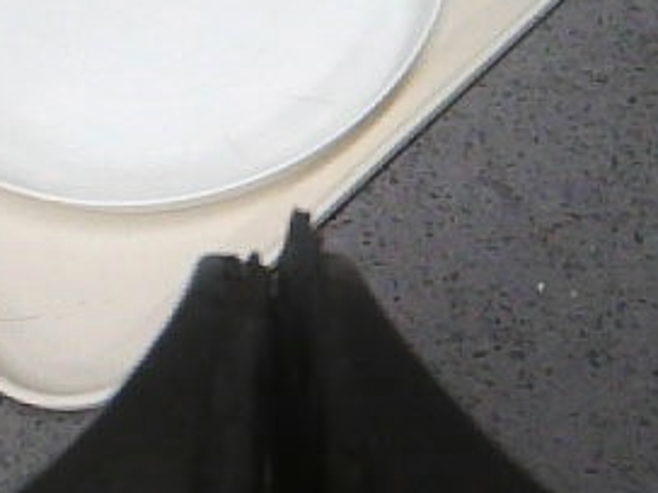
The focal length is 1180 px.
### Tell me if the surface at 651,90 is nearer to the camera than 0.1 metres.
Nope

### Find the distance between the surface at 651,90 and the surface at 107,412. No need to be exact.
0.29 metres

### How far is it from the surface at 354,206 over to the surface at 293,453? No need to be exact.
0.24 metres

### Is the surface at 293,453 less than 0.13 metres away from where the picture was taken?
Yep

